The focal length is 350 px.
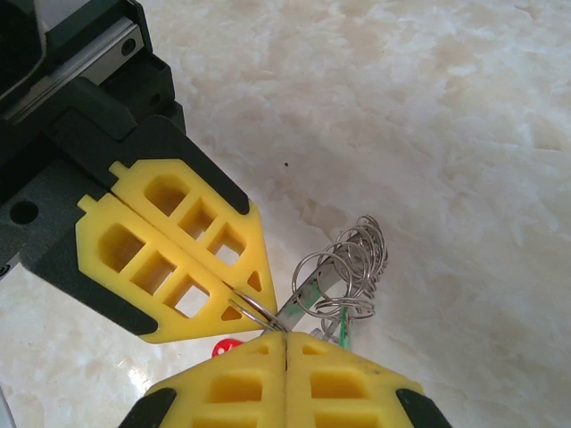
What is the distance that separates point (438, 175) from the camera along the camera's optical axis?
29.0 cm

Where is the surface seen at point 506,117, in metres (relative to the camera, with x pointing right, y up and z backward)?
(0.193, 0.088, -0.304)

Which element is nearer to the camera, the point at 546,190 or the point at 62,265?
the point at 62,265

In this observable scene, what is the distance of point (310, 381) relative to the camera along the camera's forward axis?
69 mm

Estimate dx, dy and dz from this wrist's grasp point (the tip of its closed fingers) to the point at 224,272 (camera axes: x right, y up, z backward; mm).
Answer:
(-19, 19, -14)

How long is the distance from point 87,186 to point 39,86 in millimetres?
30

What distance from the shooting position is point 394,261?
26.4 centimetres

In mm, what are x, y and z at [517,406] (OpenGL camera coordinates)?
(140, -114, -210)

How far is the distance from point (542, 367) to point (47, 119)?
281mm

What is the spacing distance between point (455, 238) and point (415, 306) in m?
0.062

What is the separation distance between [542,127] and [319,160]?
0.189 metres

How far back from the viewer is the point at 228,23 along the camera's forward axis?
441 mm

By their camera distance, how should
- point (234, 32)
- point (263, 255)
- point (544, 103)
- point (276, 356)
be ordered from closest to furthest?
point (276, 356) → point (263, 255) → point (544, 103) → point (234, 32)

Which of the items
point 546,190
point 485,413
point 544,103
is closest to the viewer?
point 485,413

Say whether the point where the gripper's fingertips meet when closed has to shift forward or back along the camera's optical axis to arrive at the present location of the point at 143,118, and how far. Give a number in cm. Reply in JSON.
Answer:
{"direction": "forward", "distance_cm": 4.0}

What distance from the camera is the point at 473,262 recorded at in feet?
0.831

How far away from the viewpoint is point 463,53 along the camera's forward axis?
0.346m

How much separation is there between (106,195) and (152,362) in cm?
21.1

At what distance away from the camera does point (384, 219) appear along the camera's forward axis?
0.922 ft

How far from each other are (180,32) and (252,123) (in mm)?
202

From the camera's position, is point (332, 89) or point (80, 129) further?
point (332, 89)

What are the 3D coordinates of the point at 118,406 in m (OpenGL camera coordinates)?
(-0.121, -0.137, -0.252)

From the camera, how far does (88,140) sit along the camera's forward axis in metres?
0.091

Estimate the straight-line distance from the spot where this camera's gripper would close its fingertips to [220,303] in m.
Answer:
0.026

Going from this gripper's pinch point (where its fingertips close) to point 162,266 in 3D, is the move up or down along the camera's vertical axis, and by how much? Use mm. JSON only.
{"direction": "up", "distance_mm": 20}

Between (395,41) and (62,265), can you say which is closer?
(62,265)

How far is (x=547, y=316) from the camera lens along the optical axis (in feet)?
0.750
